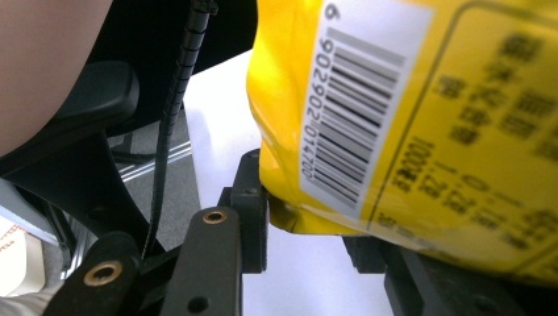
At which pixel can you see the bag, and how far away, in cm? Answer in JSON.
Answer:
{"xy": [407, 119], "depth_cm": 4.4}

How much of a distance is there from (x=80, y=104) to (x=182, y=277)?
22.4 centimetres

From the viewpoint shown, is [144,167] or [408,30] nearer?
[408,30]

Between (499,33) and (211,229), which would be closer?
(499,33)

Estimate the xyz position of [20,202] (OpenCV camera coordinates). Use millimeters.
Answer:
(-883, 153, 972)

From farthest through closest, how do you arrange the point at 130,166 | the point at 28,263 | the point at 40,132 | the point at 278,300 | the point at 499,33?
the point at 130,166 → the point at 28,263 → the point at 40,132 → the point at 278,300 → the point at 499,33

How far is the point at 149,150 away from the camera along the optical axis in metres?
1.256

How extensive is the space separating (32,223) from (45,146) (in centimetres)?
107.6

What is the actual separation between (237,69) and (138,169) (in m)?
1.041

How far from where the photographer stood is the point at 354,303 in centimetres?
17.3

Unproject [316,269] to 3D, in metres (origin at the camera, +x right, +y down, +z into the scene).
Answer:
(0.025, 0.075, 0.191)

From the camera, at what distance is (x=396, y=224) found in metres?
0.056

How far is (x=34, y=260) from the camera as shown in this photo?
40.27 inches

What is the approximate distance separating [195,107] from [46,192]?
6.74 inches

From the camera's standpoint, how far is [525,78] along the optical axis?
0.034 m

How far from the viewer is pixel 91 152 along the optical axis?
0.274 meters

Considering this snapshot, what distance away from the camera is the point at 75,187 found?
0.291 m

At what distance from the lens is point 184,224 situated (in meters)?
1.021
